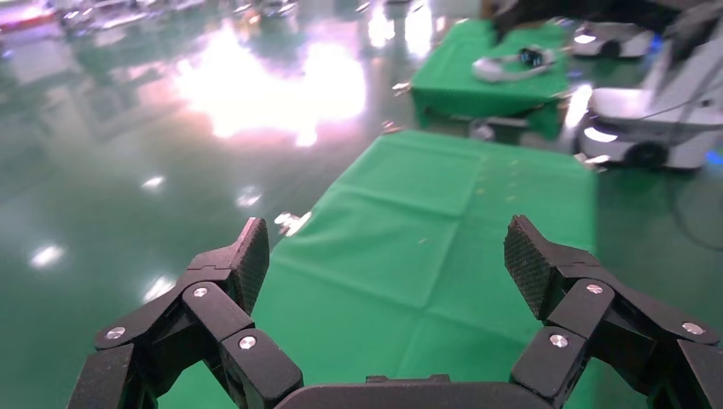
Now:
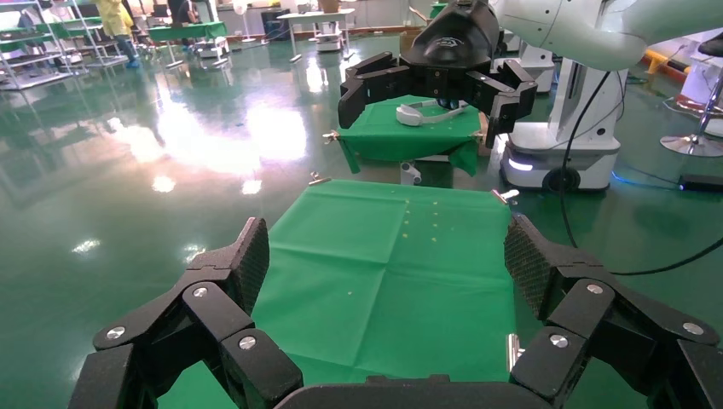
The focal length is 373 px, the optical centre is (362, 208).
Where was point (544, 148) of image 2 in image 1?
[632, 118]
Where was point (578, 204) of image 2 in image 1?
[662, 183]
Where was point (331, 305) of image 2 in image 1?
[403, 250]
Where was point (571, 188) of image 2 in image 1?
[656, 165]
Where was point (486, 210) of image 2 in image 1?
[568, 175]
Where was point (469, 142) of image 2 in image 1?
[550, 104]
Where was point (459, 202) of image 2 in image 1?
[540, 163]
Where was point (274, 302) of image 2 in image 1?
[345, 240]
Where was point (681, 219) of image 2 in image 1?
out of view
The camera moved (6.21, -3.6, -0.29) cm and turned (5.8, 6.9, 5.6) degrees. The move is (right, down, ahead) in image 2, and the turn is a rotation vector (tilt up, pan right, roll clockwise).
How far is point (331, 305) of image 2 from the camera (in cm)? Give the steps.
Same point in image 1: (403, 250)
Lens distortion: small
With the camera's turn undone = (403, 250) rotated by (-5.8, -6.9, -5.6) degrees = (364, 286)
Disparity in x = 364 − 331 = 33 px
Pixels from centre = 364 − 362 = 2 px
Depth = (focal length × move right − pixels from centre × move ahead) / disparity = (373 × 6.21 − 2 × (-0.29)) / 33 = (2316.33 − (-0.58)) / 33 = 2316.91 / 33 = 70.2 cm
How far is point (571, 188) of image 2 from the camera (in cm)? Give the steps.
Same point in image 1: (656, 165)
Lens distortion: small
With the camera's turn undone = (656, 165) rotated by (-5.8, -6.9, -5.6) degrees = (584, 181)
Disparity in x = 584 − 571 = 13 px
Pixels from centre = 584 − 362 = 222 px
Depth = (focal length × move right − pixels from centre × move ahead) / disparity = (373 × 6.21 − 222 × (-0.29)) / 13 = (2316.33 − (-64.38)) / 13 = 2380.71 / 13 = 183.1 cm
